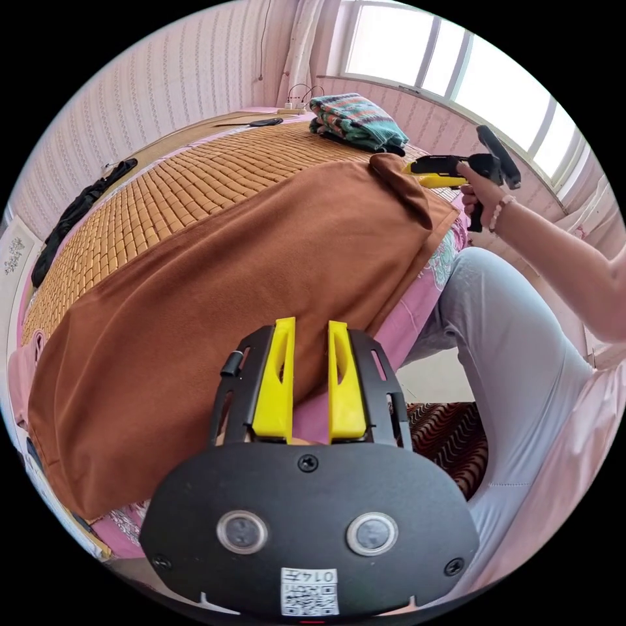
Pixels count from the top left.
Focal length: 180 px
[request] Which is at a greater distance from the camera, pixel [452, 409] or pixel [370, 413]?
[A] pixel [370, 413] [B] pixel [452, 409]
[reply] B
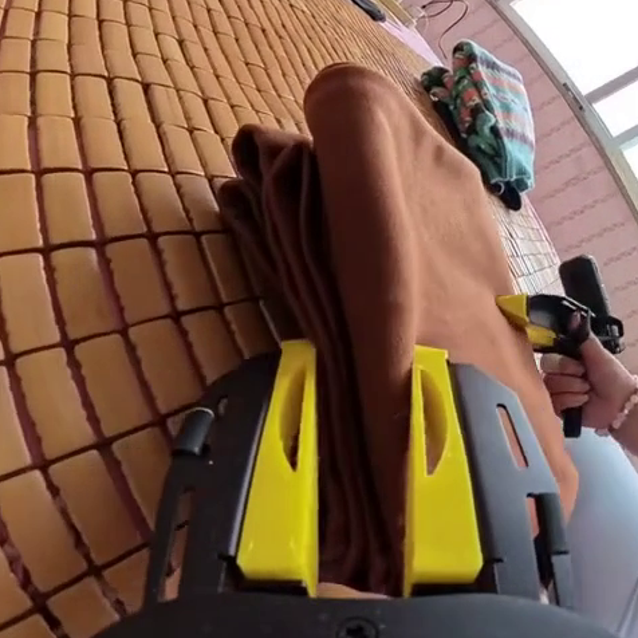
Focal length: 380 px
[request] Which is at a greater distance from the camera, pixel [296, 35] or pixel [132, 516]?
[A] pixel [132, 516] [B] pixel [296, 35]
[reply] B
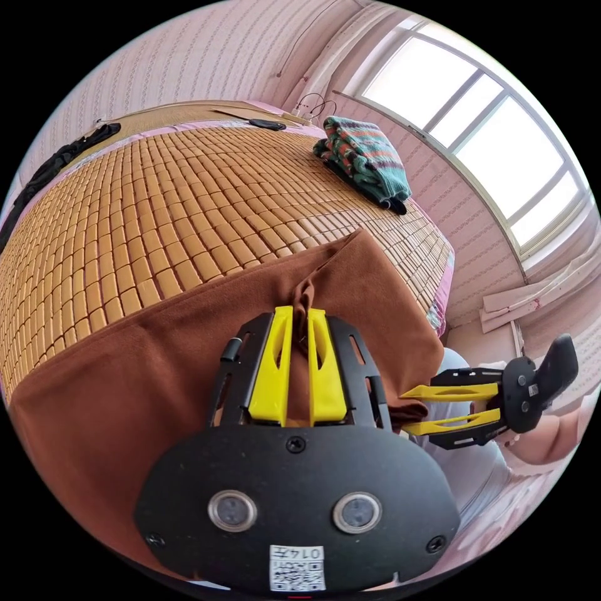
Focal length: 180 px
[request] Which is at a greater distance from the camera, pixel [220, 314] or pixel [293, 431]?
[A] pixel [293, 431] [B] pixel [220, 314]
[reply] B
